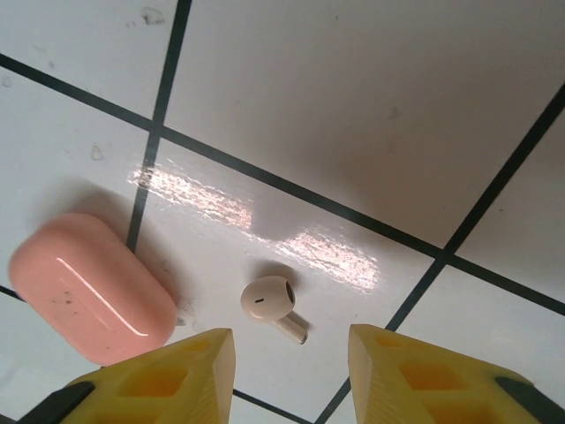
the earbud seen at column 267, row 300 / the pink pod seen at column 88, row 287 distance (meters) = 0.060
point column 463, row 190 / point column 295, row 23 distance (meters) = 0.066
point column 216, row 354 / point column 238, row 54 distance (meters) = 0.078
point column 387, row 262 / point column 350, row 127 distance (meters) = 0.046
